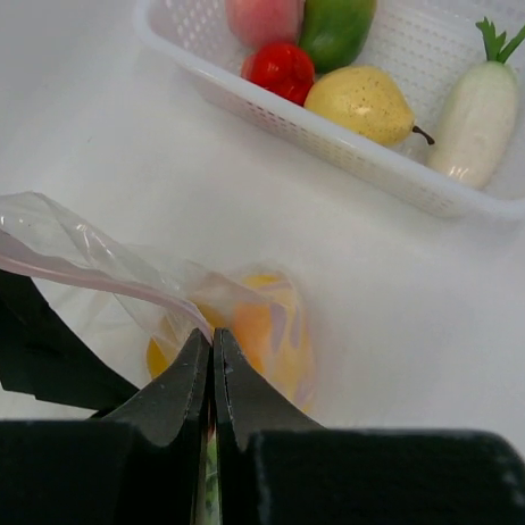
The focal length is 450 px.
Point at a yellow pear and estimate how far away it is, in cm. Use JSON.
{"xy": [361, 99], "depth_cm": 34.5}
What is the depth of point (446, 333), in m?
0.370
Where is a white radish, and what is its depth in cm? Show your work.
Location: (477, 122)
Edge pixels: (457, 84), (518, 104)
Apparent size = sqrt((518 - 457)^2 + (104 - 84)^2) = 64 px
True size ≈ 5.0 cm
Depth = focal length * true size / apparent size = 450 * 5.0 / 64 = 35.2 cm
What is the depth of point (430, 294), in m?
0.379
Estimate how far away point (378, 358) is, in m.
0.369
